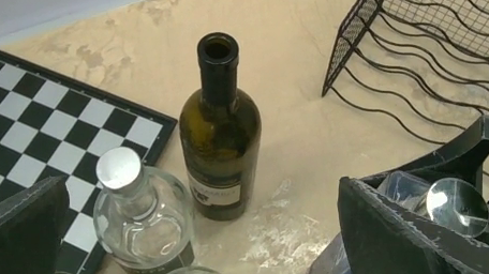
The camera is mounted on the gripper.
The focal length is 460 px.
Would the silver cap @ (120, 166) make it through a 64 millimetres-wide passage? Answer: Yes.
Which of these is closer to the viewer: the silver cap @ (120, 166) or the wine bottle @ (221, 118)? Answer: The silver cap.
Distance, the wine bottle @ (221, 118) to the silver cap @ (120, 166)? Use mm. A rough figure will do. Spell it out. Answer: Ninety-four millimetres.
